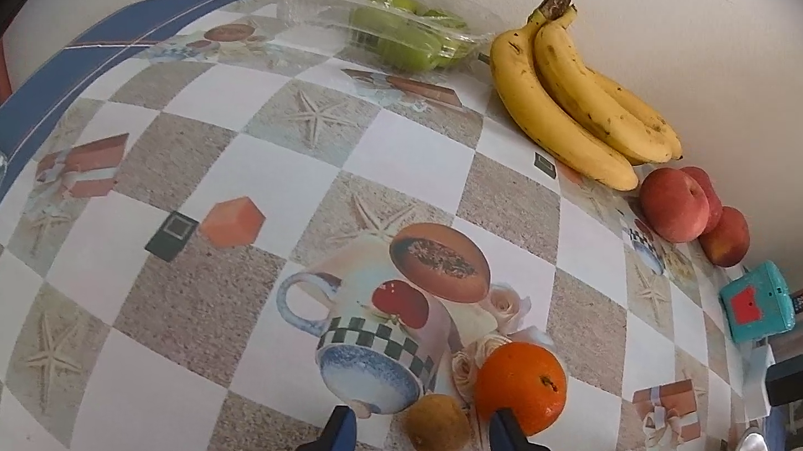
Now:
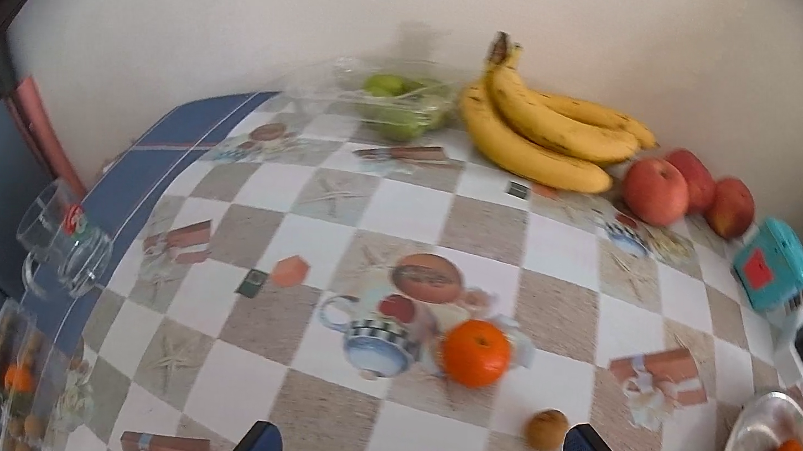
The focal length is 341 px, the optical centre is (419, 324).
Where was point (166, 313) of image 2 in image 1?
[47, 275]
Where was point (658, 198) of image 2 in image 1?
[684, 215]
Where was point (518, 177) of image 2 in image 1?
[542, 150]
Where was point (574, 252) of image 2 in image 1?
[604, 257]
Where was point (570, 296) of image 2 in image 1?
[603, 312]
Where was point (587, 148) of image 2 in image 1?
[630, 142]
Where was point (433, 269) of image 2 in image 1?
[452, 250]
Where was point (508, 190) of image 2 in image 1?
[535, 163]
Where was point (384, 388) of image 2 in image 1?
[382, 432]
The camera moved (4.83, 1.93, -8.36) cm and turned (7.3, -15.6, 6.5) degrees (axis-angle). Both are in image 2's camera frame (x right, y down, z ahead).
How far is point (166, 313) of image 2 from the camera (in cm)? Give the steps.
In image 1: (47, 275)
Lens distortion: too large to triangulate
Depth by eye ≈ 22.5 cm
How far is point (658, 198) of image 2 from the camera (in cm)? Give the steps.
In image 1: (684, 215)
Lens distortion: too large to triangulate
Depth by eye ≈ 24.7 cm
